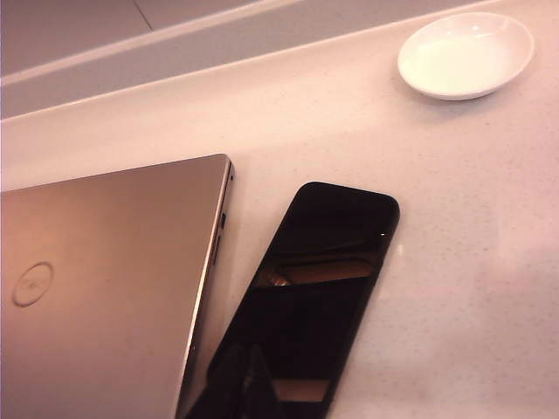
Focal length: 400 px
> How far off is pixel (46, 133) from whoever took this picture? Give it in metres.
Approximately 0.512 m.
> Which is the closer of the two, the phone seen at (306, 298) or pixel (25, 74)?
The phone seen at (306, 298).
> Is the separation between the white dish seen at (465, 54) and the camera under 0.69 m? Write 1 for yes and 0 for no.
1
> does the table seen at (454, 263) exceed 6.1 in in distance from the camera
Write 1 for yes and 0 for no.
1
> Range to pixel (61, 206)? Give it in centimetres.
Approximately 38.0 cm.
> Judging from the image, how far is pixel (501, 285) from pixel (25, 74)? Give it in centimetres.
Approximately 57.9 cm.
